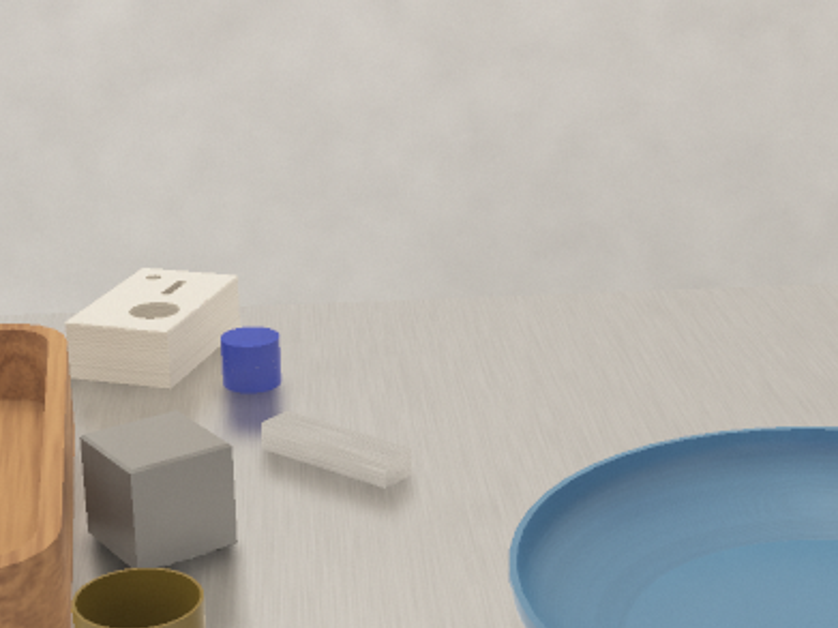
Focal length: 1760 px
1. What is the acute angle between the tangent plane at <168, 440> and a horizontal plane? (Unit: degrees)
0
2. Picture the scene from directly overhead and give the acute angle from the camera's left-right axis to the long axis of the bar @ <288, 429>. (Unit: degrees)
37
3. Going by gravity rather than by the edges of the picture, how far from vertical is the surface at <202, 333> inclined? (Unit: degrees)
0
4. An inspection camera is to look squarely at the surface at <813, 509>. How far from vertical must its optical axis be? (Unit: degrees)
23
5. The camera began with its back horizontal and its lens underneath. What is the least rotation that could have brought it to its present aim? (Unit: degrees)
71
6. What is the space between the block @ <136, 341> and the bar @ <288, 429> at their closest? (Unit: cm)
8.3
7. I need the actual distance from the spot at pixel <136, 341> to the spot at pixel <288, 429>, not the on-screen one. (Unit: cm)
11.4
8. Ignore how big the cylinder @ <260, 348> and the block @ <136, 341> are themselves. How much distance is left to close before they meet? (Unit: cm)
2.0
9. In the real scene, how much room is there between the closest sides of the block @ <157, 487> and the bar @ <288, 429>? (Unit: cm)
6.1
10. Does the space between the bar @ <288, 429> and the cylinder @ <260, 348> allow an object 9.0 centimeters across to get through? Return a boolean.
False
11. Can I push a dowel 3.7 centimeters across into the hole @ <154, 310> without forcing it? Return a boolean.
False
